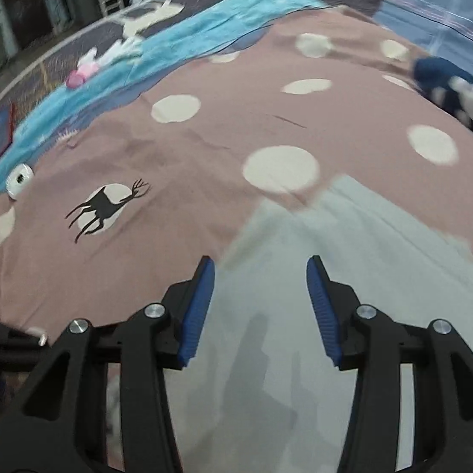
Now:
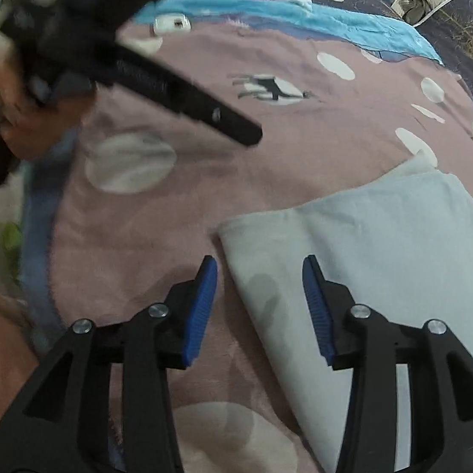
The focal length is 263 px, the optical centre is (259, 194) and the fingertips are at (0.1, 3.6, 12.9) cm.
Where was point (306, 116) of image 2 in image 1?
[130, 230]
